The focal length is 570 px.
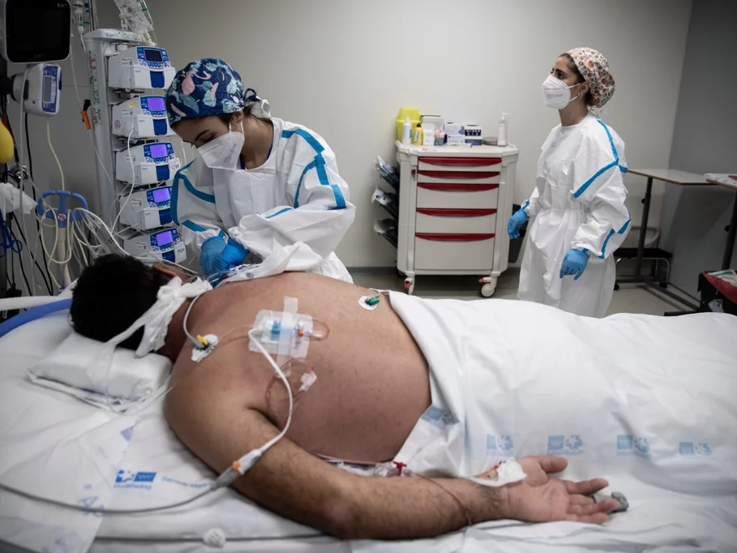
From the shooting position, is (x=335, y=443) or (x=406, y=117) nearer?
(x=335, y=443)

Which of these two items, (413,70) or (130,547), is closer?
(130,547)

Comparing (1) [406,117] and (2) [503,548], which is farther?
(1) [406,117]

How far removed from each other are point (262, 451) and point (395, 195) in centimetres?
303

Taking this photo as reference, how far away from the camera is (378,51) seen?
379 cm

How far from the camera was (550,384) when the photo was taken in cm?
128

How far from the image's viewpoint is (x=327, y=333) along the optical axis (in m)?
1.28

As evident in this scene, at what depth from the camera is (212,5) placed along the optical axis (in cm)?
362

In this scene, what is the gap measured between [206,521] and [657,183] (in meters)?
4.10

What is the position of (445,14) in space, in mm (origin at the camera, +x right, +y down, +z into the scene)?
(502, -1713, 3765)

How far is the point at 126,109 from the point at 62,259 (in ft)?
2.37

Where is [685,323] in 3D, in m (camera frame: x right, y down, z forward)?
(0.87, 0.13, 1.60)

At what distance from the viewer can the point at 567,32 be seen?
3.87m

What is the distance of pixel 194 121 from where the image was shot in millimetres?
1711

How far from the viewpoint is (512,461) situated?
3.95ft

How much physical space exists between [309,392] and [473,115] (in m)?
3.17

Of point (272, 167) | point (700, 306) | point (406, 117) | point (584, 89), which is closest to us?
point (272, 167)

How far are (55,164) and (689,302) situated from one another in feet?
12.3

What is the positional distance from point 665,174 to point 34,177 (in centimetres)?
352

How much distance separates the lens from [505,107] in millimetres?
3960

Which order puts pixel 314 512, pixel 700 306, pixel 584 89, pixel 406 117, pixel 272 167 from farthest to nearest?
pixel 406 117 > pixel 700 306 > pixel 584 89 > pixel 272 167 > pixel 314 512

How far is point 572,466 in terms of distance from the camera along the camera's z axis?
4.13ft

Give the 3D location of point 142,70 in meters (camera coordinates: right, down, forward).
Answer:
(-0.95, -0.87, 2.41)
